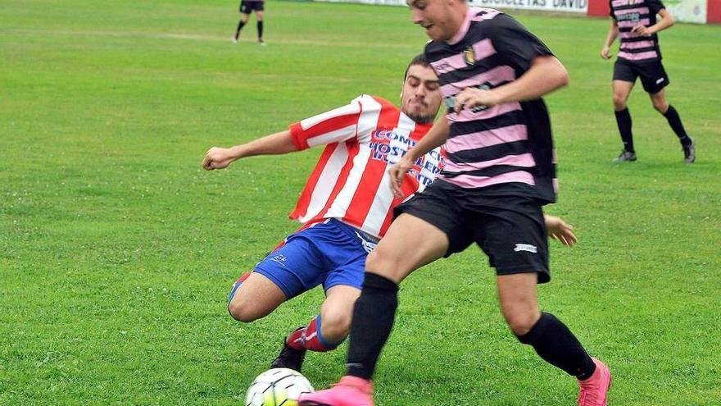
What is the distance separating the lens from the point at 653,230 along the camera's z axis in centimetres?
1995

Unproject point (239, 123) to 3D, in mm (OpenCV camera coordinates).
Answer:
(-1710, -1124, 32875)

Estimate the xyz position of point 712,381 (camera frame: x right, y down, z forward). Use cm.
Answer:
(178, 90, 1176)

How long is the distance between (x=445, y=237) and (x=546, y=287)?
5.91m

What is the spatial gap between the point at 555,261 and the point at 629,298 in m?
2.47

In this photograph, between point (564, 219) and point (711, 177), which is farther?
point (711, 177)

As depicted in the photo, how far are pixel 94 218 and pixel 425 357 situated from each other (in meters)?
7.77

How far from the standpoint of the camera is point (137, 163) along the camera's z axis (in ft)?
83.9

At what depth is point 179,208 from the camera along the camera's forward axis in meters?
20.8

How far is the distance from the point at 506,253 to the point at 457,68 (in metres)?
0.92

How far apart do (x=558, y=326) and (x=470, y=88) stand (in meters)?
1.17

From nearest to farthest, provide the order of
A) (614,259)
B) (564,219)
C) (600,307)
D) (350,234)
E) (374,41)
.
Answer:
(350,234) < (600,307) < (614,259) < (564,219) < (374,41)

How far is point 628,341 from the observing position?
13219 mm

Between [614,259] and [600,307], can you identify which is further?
[614,259]

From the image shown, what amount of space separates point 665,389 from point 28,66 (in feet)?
119

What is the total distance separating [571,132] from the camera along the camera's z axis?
109 ft

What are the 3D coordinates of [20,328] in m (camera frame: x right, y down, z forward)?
(-1.91, 0.71, 13.08)

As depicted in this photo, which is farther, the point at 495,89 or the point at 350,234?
the point at 350,234

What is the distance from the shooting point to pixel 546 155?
10.4 m

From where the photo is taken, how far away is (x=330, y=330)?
11414 millimetres

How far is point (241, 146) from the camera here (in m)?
12.1

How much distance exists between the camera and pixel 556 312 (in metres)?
14.5

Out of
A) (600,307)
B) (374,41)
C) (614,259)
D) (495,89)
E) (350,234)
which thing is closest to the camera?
(495,89)
